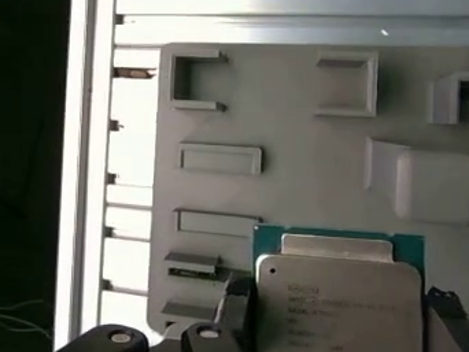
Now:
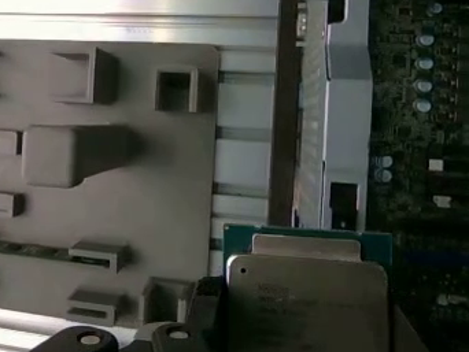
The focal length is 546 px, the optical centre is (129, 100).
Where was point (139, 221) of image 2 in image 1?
hidden
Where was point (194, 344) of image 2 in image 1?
on the gripper
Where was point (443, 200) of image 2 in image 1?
out of view
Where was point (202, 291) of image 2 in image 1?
on the gripper
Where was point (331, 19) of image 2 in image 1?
out of view
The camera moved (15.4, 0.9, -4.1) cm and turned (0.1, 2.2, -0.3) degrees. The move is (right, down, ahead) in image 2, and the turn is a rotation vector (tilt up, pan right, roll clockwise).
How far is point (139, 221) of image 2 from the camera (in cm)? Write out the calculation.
In image 1: hidden, so can't triangulate
Estimated depth ≈ 38.5 cm
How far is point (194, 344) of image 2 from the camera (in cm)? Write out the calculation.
In image 1: it moves with the camera, so can't triangulate
Estimated depth ≈ 12.0 cm
